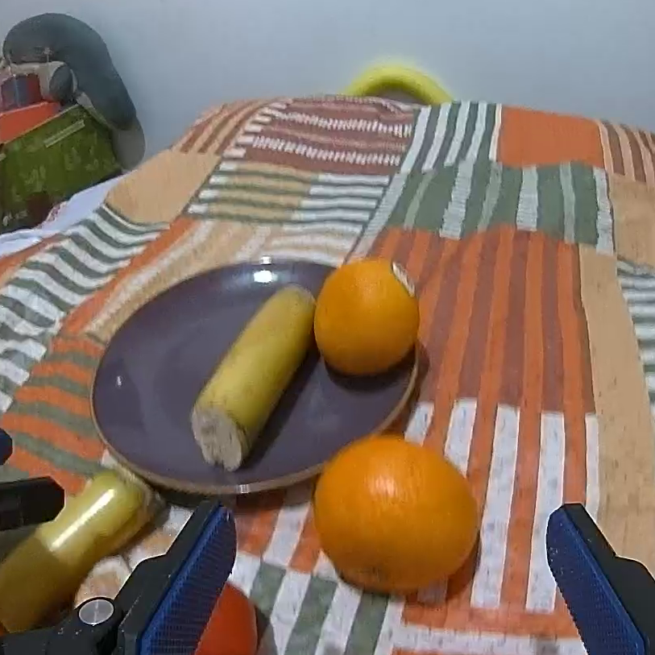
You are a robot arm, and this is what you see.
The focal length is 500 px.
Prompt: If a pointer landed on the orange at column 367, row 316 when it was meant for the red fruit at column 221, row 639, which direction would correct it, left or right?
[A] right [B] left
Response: [B] left

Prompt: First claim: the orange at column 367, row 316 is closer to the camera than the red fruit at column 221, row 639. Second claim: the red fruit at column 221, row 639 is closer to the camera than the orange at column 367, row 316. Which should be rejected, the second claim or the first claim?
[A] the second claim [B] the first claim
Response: [B] the first claim

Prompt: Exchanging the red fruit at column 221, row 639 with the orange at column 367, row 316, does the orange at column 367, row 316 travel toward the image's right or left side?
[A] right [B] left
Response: [B] left

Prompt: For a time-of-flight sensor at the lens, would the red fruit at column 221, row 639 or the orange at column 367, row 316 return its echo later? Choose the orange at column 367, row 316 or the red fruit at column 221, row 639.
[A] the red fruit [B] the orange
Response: [B] the orange

